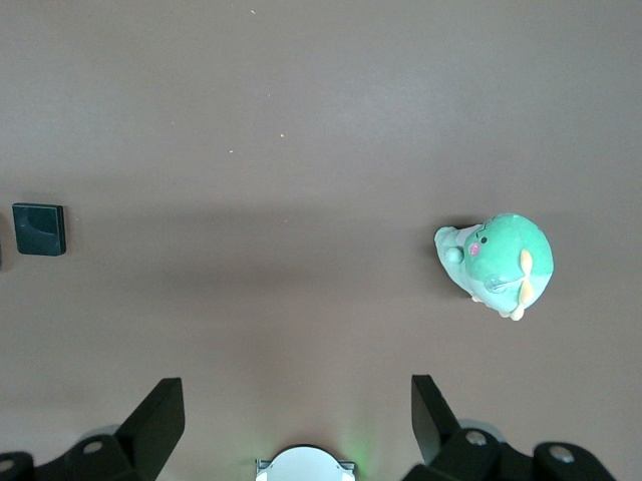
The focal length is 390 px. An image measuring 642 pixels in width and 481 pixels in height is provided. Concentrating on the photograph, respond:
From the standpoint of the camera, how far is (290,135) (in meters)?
0.600

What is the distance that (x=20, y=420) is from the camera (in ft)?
2.396

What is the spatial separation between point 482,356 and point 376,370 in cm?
18.6

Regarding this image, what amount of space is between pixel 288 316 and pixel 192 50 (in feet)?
1.461

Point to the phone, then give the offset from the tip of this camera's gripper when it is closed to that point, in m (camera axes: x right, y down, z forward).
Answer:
(39, 229), offset (-0.451, -0.079, 0.461)

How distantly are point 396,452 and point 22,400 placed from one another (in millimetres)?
708

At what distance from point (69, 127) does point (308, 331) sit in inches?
19.92

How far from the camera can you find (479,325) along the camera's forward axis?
66.3 cm

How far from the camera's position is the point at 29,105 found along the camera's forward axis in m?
0.599

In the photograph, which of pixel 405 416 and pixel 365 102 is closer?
pixel 365 102

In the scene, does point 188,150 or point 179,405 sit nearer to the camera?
point 179,405

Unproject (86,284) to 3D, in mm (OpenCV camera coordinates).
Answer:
(-408, 73, 664)

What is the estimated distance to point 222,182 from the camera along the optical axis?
619 mm

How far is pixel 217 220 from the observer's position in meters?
0.633

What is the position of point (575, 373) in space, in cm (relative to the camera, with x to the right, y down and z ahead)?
(44.5, 23.2, 67.9)

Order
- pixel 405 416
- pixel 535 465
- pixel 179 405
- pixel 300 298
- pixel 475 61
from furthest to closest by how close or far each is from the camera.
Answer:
pixel 405 416 > pixel 300 298 > pixel 475 61 > pixel 179 405 > pixel 535 465

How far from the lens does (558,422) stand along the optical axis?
0.702m

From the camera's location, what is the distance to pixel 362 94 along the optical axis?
22.96 inches
